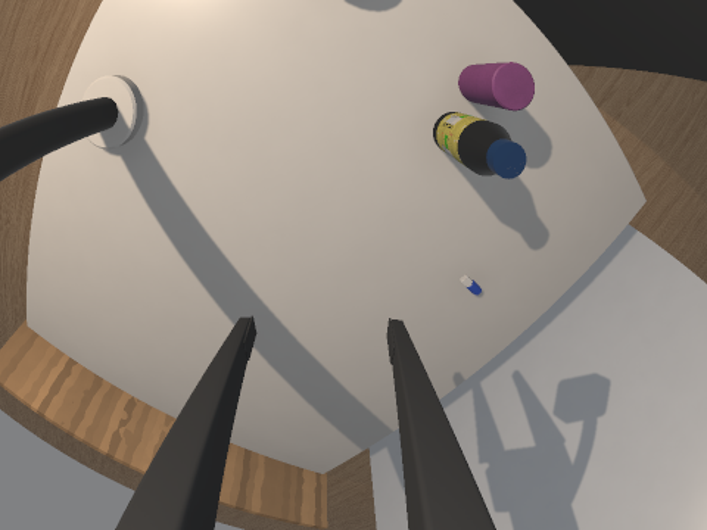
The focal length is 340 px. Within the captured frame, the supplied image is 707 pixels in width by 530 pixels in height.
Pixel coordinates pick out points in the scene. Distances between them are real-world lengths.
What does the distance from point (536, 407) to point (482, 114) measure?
56.9 cm

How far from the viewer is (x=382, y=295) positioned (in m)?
0.46

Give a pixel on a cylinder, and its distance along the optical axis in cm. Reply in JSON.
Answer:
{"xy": [498, 84], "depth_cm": 24.5}

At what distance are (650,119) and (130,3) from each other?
6.139 feet

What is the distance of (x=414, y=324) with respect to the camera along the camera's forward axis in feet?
1.60

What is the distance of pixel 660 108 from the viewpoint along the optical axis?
1.01 m

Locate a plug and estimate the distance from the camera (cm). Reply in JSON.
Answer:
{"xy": [470, 284], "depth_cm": 44.3}

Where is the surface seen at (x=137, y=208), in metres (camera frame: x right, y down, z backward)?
(-0.279, -0.074, -0.373)

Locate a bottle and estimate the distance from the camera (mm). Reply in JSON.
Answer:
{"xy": [479, 145], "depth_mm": 251}

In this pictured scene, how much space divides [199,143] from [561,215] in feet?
1.57

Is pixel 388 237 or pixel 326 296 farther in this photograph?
pixel 326 296

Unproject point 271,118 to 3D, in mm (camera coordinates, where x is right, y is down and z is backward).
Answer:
(-88, -158, -334)

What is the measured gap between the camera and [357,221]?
0.40 meters

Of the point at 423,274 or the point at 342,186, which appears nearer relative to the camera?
the point at 342,186

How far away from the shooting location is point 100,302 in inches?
17.46

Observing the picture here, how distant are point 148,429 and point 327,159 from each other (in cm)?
61.5

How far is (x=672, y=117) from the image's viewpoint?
3.369ft

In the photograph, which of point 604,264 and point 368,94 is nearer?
point 368,94

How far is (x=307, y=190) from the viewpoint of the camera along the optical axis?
379 mm

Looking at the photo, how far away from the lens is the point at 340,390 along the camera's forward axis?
55.8 cm
